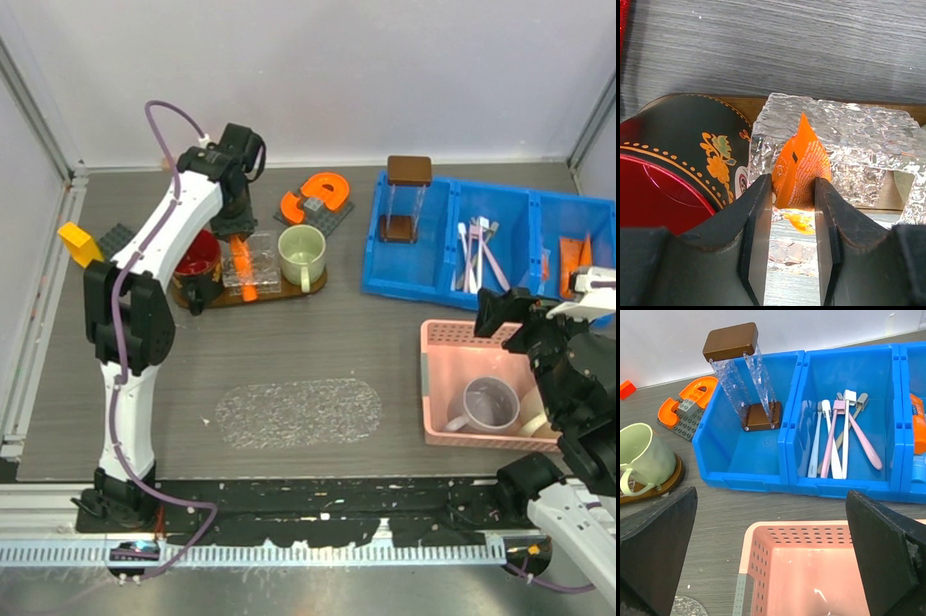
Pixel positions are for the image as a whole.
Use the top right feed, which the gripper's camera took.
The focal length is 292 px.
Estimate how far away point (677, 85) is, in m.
0.25
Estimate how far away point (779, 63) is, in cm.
24.0
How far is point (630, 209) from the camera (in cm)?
21.1
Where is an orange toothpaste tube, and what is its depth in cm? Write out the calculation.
Location: (801, 168)
Opposite edges: (782, 208), (819, 140)
Apparent span = sqrt((819 - 782)^2 + (208 - 140)^2) = 77 px
True span ≈ 3.6 cm
Distance from the camera = focal length * true span / apparent span = 292 * 3.6 / 77 = 13.7 cm
